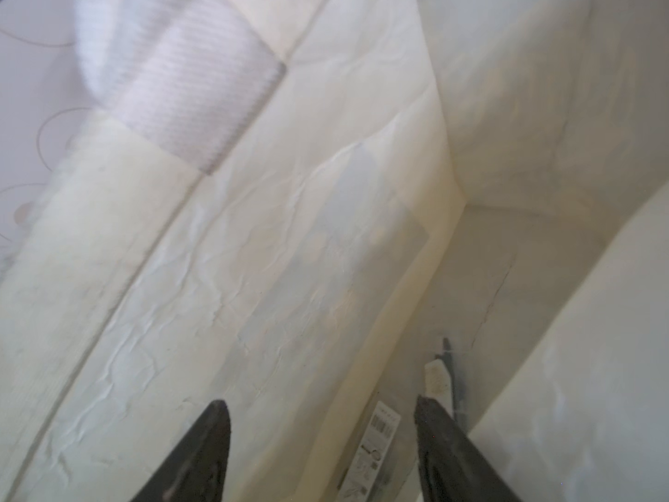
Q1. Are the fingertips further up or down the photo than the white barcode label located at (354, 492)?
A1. The fingertips are further up in the photo.

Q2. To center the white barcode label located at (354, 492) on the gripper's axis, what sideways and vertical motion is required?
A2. It's 2.9cm to the right and 22.5cm down in the gripper's frame.

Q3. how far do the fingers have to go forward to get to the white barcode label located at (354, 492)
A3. 9.0cm more.

